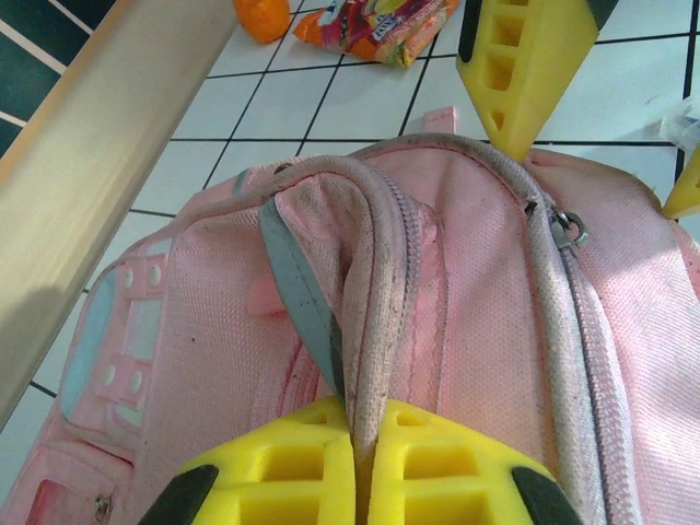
Distance, pixel column 497, row 410 to pixel column 50, row 268? Use mm. Format: JSON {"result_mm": 505}
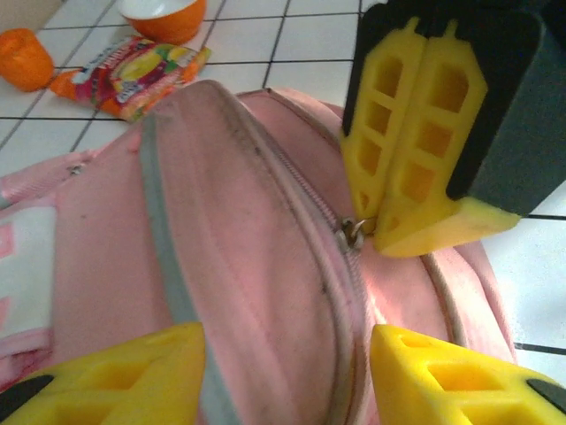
Distance, pixel column 240, row 53 to pixel column 104, row 374? Use mm. Format: JSON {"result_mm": 438}
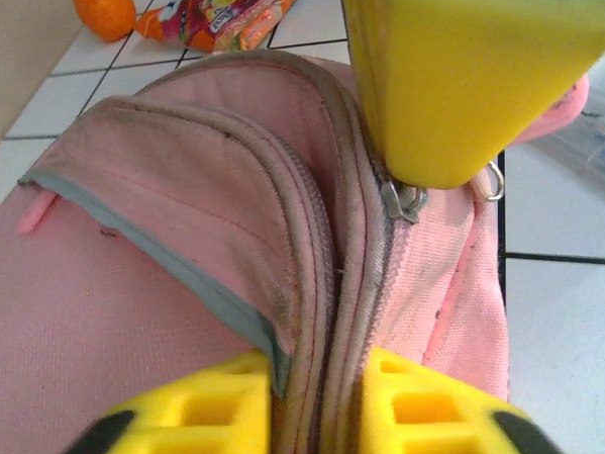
Distance, pixel column 504, row 102 to pixel column 331, row 218? Use mm. Format: JSON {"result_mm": 42}
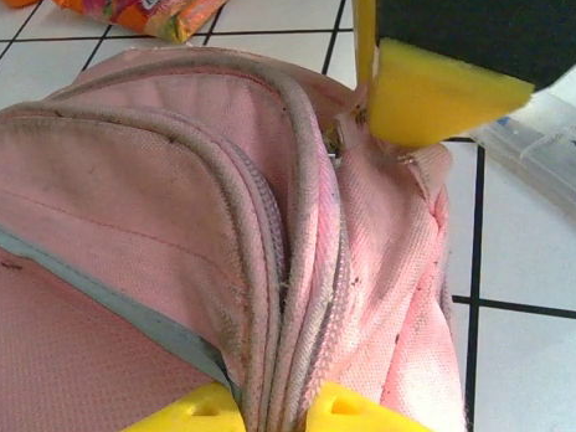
Distance, pixel column 458, row 241 to pixel column 567, row 415? Use mm. Format: JSON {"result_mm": 89}
